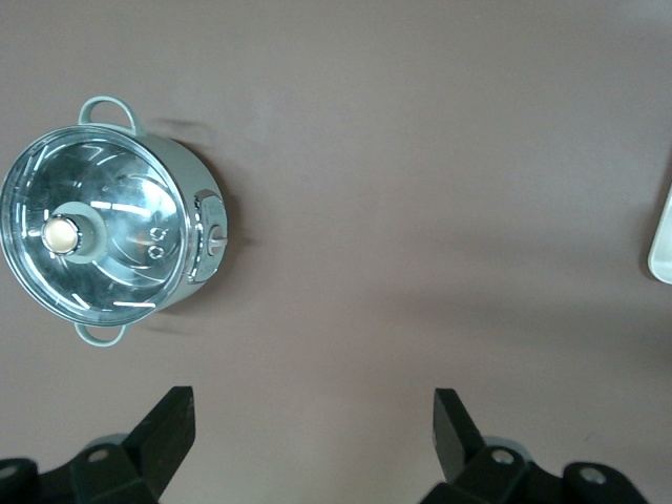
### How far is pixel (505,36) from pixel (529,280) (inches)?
about 13.1 inches

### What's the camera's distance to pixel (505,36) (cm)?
about 53.1 centimetres

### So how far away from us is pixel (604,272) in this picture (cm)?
about 57.2 centimetres

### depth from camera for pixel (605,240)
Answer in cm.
about 56.5 centimetres

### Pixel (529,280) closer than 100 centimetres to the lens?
yes

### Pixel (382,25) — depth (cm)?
about 54.2 centimetres

